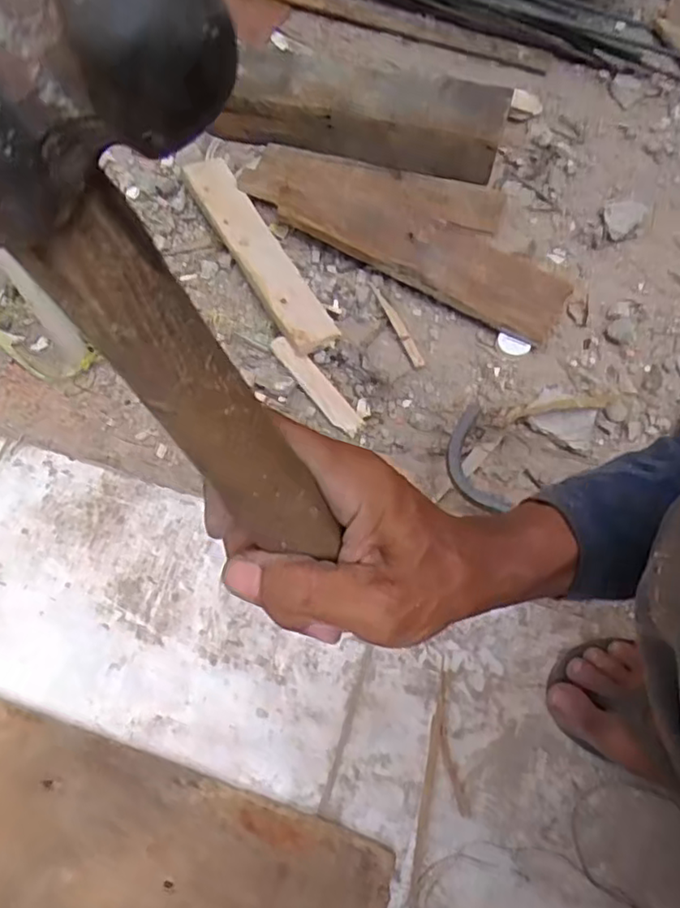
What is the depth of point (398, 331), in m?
0.781
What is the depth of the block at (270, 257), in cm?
81.3
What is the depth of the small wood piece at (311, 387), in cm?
73.2
